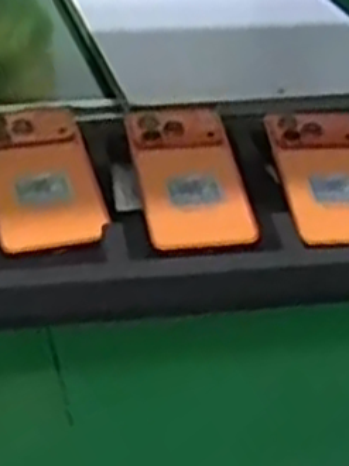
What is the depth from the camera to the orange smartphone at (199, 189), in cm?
72.0
